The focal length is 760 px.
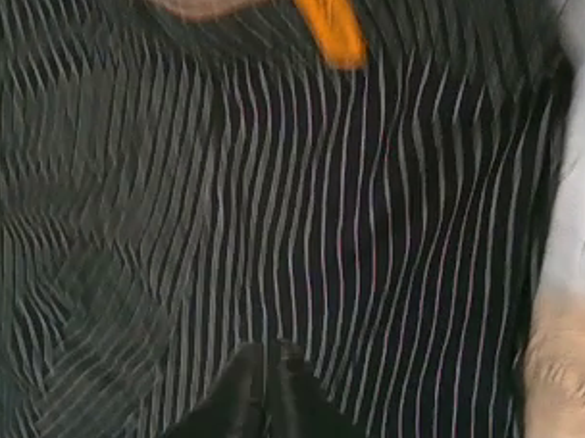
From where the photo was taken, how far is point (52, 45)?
25.2 centimetres

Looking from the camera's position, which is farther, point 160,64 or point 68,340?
point 68,340

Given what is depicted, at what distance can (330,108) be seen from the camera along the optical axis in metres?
0.21

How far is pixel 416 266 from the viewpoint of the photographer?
0.674 feet

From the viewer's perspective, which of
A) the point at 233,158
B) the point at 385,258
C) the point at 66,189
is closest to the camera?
the point at 385,258

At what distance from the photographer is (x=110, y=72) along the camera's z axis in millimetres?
245

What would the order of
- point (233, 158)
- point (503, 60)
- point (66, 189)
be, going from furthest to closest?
point (66, 189), point (233, 158), point (503, 60)

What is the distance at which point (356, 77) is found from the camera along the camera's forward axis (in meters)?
0.20

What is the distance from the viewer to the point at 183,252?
24.5 cm

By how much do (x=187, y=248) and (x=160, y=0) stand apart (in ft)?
0.25

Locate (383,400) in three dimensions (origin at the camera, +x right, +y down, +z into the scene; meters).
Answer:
(0.026, 0.052, 0.216)

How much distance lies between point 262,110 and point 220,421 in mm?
136

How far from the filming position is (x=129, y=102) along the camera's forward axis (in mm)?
244

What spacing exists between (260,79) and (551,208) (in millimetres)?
87

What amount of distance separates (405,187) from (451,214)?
0.046 ft

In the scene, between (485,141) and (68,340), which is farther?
(68,340)

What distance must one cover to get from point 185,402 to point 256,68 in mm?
116

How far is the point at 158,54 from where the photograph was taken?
0.23 m

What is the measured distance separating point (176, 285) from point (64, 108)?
7.1 centimetres

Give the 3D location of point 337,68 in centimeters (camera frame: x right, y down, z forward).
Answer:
(1.2, -4.0, 20.2)

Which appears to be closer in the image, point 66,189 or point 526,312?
point 526,312

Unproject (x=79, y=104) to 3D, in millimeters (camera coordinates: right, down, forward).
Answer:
(-71, -38, 253)

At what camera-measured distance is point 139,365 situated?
26.2 centimetres
